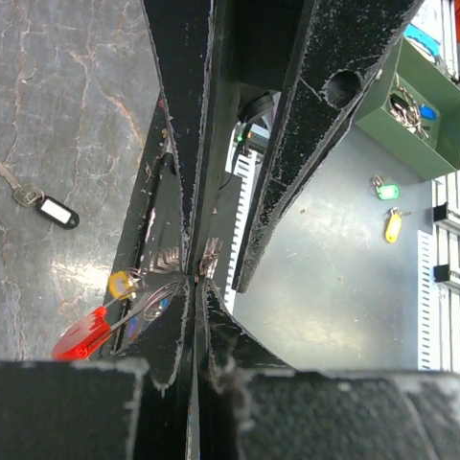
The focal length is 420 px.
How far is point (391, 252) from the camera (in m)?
0.665
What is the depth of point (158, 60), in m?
0.107
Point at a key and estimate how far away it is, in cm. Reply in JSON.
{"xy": [29, 196], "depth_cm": 43.5}
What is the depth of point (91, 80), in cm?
50.2
